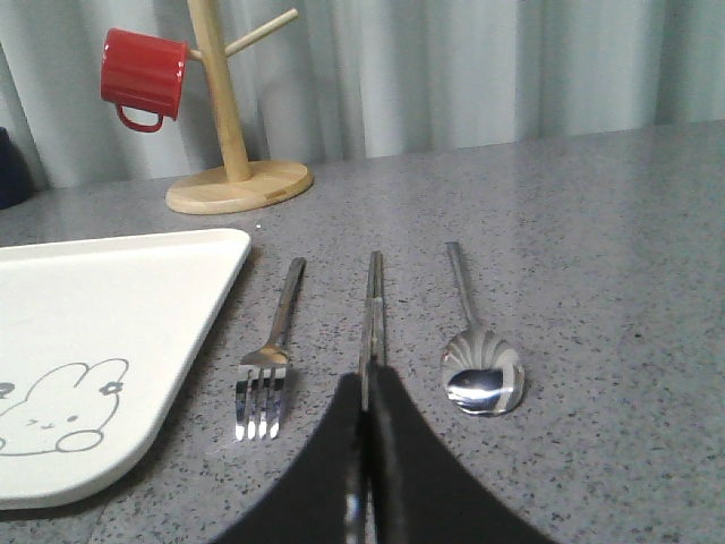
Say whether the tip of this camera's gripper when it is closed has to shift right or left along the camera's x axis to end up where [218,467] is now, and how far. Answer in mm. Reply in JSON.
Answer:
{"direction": "left", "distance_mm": 60}

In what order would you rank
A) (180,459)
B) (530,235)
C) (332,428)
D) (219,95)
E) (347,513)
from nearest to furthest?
1. (347,513)
2. (332,428)
3. (180,459)
4. (530,235)
5. (219,95)

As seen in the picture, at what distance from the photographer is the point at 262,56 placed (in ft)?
2.021

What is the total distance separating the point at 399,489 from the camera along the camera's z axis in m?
0.072

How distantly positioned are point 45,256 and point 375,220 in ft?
0.876

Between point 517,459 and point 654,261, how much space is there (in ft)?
0.646

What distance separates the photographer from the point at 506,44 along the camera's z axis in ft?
1.978

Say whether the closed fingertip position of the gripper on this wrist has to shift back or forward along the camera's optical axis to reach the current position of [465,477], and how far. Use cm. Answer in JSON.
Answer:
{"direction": "back", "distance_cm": 4.2}

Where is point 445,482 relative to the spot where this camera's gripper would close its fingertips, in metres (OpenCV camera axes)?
(0.008, -0.003, -0.043)

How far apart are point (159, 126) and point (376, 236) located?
261 millimetres

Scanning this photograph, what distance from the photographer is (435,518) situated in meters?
0.065

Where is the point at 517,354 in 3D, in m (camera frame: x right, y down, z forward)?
(0.075, 0.045, 0.264)

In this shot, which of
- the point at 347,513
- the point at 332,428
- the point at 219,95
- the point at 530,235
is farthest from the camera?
the point at 219,95

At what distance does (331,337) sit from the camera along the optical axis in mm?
309

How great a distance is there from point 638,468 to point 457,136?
499mm

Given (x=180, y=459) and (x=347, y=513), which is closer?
(x=347, y=513)

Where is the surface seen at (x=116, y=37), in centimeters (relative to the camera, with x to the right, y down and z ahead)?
(-20.8, -18.9, 48.2)

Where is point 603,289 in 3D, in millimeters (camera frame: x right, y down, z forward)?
(141, 18, 324)

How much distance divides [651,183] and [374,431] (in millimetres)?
469

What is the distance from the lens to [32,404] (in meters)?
0.279

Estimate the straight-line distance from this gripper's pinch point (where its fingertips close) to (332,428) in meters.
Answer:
0.029

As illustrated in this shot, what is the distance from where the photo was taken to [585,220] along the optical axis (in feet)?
1.375

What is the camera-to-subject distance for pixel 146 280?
39.9cm

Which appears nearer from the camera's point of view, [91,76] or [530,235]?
[530,235]

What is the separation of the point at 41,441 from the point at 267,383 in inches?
4.08

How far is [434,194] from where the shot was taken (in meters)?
0.510

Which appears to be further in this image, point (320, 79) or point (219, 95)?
point (320, 79)
